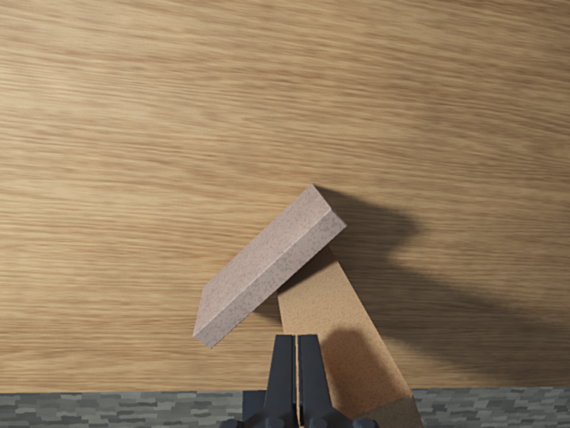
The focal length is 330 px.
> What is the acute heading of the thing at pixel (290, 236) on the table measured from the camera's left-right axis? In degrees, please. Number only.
44
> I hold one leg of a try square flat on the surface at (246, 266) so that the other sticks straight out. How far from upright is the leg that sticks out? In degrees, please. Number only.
90
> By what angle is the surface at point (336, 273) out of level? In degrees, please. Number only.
90
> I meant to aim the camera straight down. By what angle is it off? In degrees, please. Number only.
21
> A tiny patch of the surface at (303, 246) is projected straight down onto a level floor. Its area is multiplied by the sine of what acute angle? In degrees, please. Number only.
90
